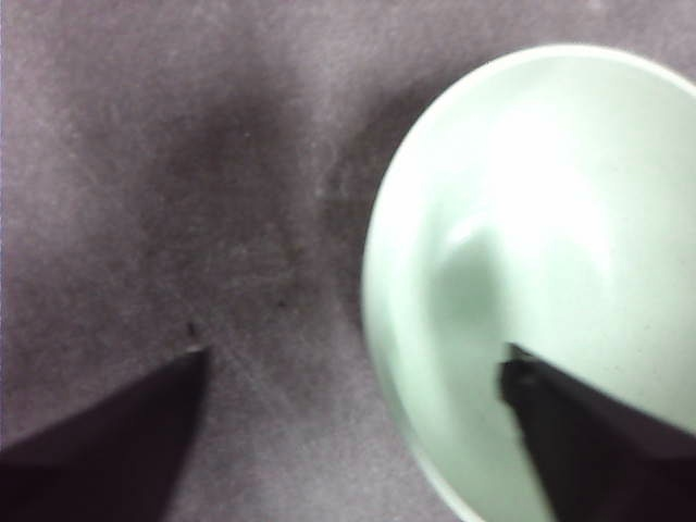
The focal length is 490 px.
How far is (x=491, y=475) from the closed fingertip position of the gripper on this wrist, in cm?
5.2

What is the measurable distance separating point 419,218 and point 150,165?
0.091 meters

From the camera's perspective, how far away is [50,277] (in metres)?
0.153

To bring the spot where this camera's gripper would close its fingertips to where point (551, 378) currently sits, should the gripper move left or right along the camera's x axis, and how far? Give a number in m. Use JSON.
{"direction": "right", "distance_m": 0.043}

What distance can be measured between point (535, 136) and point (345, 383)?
10.6 centimetres

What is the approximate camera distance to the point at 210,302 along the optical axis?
0.163m

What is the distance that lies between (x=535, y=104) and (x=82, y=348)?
0.159 meters

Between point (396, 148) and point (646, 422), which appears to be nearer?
point (646, 422)

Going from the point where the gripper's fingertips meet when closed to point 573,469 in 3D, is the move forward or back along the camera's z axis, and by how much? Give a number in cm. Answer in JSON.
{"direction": "back", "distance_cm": 3.3}

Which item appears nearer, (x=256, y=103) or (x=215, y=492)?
(x=215, y=492)

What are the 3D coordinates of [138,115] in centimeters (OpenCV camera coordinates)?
(-7.4, -4.9, 16.8)

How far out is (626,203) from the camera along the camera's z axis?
0.587 feet

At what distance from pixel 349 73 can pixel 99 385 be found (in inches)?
5.47

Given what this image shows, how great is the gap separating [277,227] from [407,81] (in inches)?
3.13

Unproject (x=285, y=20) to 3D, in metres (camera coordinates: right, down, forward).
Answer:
(-0.027, -0.091, 0.188)

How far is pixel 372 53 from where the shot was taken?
0.194 meters

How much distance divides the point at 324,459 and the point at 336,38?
0.505 feet

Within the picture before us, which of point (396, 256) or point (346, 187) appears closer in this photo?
point (396, 256)

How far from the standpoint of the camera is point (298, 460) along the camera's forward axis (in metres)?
0.160

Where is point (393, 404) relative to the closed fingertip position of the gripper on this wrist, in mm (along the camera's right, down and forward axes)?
(9, 7, -15)

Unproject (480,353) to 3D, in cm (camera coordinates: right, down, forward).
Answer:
(4.4, 3.3, 17.5)

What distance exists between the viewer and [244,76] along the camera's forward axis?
179 millimetres

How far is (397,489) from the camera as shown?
16.6 cm

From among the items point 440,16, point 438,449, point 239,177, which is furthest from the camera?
point 440,16

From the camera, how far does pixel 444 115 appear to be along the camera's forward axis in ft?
0.435

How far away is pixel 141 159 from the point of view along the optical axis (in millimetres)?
165

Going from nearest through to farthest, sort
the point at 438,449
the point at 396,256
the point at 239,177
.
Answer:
1. the point at 438,449
2. the point at 396,256
3. the point at 239,177
